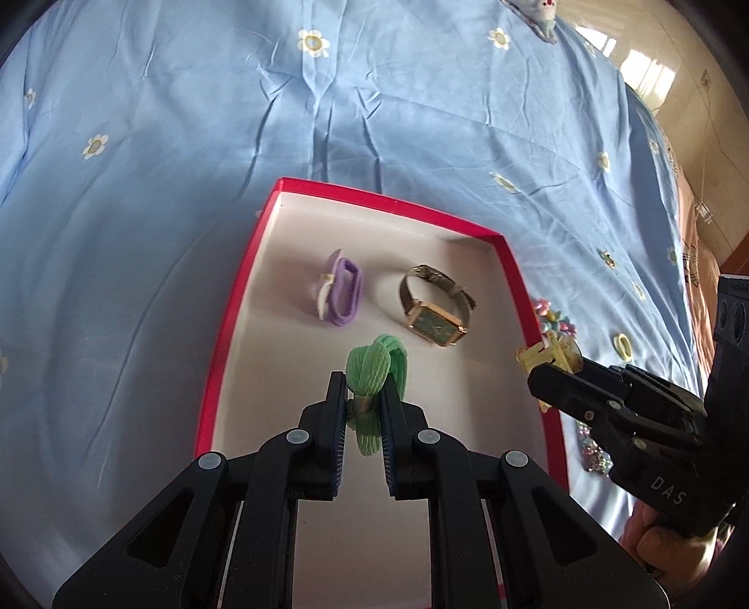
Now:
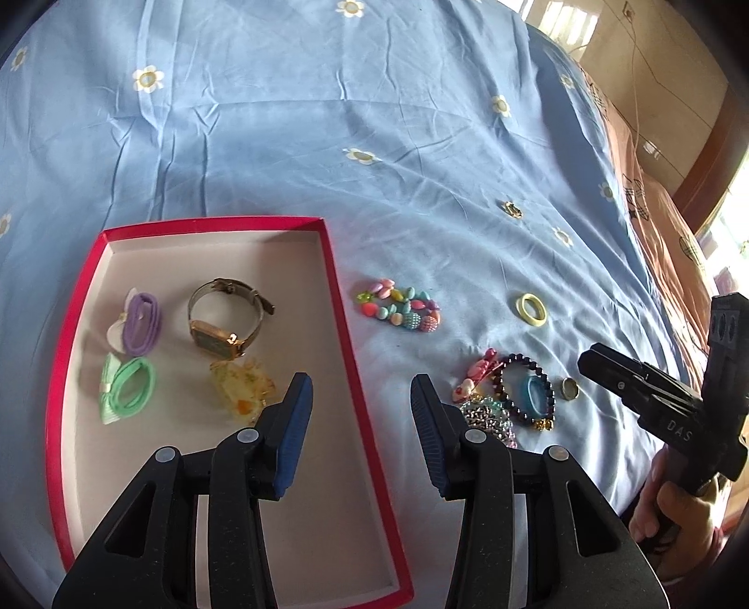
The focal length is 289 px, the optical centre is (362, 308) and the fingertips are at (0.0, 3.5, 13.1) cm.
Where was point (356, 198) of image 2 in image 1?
[516, 223]
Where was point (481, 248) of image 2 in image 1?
[597, 289]
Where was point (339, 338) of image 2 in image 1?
[526, 345]
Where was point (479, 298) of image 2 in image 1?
[594, 329]
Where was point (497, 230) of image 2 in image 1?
[603, 275]
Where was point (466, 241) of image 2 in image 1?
[588, 281]
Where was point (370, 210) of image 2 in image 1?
[528, 237]
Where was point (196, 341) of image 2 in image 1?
[412, 322]
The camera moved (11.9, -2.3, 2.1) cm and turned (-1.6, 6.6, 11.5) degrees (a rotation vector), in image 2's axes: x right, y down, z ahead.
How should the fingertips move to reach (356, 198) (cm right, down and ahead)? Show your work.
Same point in image 1: (516, 223)
Lens distortion: too large to triangulate
Estimated depth ≈ 26.9 cm
Right of the camera ≈ -0.5 cm
Down from the camera ≈ -10.8 cm
Offset = (right, down, depth) − fingertips = (-0.5, -10.8, 26.9) − (0.0, 3.5, 13.1) = (-0.5, -14.3, 13.8) cm
If I closed now, would that point be between the fingertips? no
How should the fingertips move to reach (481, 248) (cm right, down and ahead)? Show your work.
Same point in image 1: (597, 289)
Lens distortion: too large to triangulate
Estimated depth ≈ 27.4 cm
Right of the camera ≈ 12.3 cm
Down from the camera ≈ -6.2 cm
Offset = (right, down, depth) − fingertips = (12.3, -6.2, 27.4) − (0.0, 3.5, 13.1) = (12.3, -9.7, 14.3) cm
If I closed now, would that point be between the fingertips? no
